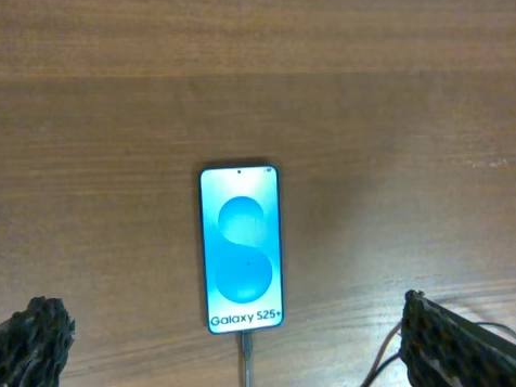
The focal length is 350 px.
How deep is the phone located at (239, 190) relative to the fingertips, in the gripper's pointing direction? Answer: About 22.3 centimeters.
Is the phone within 3 centimeters of the gripper's line of approach? Answer: No.
